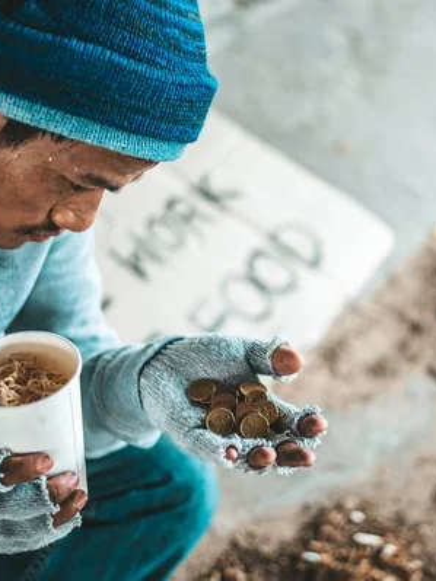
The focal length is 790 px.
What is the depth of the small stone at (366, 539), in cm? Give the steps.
Endpoints: (352, 536), (384, 543)
Physical size ≈ 10.4 cm
Size in the image = √((384 - 352)² + (543 - 536)²) = 33 px
Distance from the camera = focal length · physical size / size in the image = 790 · 10.4 / 33 = 249.0 cm
